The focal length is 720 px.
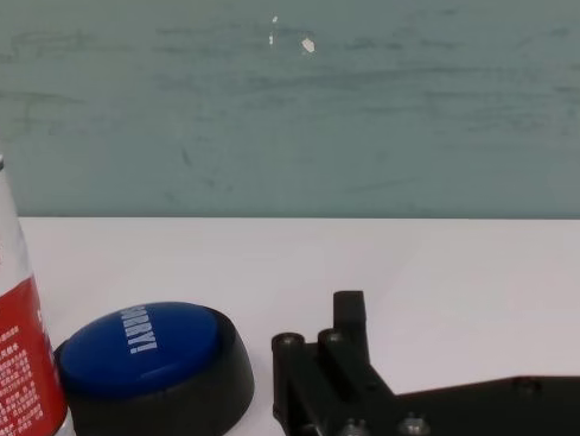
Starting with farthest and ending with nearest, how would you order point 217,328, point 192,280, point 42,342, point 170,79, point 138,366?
point 170,79, point 192,280, point 217,328, point 138,366, point 42,342

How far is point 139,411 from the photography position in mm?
279

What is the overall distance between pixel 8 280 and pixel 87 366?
7.7cm

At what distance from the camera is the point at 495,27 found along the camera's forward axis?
17.23 inches

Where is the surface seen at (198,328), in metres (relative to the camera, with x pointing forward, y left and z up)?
(0.310, 0.039, -0.047)

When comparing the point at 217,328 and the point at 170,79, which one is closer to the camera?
the point at 217,328

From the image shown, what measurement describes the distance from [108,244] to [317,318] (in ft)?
0.673

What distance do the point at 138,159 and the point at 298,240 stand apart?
152mm

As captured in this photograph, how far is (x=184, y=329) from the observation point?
0.307 metres

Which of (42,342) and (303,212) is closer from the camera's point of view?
(42,342)

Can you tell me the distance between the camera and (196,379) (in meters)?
0.288

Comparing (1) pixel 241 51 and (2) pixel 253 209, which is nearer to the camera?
(1) pixel 241 51

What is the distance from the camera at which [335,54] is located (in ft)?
1.561

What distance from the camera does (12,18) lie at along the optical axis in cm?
54.4

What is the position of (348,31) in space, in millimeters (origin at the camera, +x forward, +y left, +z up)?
(468, -38, 122)

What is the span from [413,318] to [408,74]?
0.176 metres

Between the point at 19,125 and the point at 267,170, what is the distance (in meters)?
0.206

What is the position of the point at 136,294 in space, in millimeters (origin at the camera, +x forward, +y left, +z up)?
(438, 91, -45)

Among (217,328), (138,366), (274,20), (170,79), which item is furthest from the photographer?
(170,79)

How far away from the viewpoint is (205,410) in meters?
0.291

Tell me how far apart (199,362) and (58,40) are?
0.337m

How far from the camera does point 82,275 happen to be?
476mm

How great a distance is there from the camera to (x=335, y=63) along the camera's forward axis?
478 millimetres
